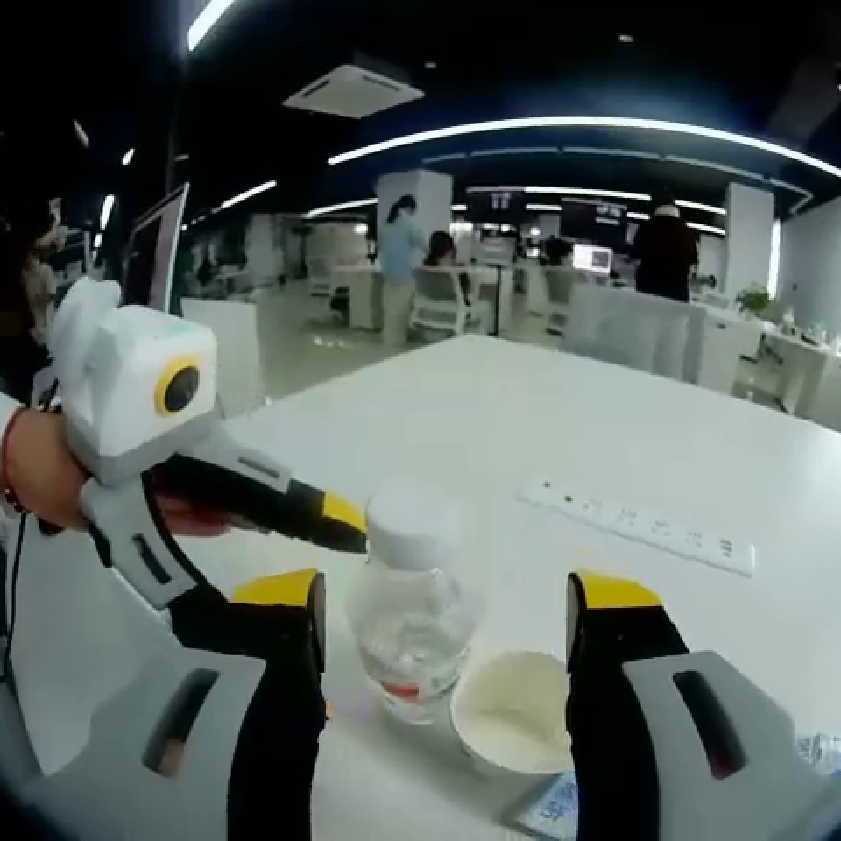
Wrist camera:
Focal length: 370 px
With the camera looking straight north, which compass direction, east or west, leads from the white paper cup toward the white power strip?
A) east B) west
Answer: A
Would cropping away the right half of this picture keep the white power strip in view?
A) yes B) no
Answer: B
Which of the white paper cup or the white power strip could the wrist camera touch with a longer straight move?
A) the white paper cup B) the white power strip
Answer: B
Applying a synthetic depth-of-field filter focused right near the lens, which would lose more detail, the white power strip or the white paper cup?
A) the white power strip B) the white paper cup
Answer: A
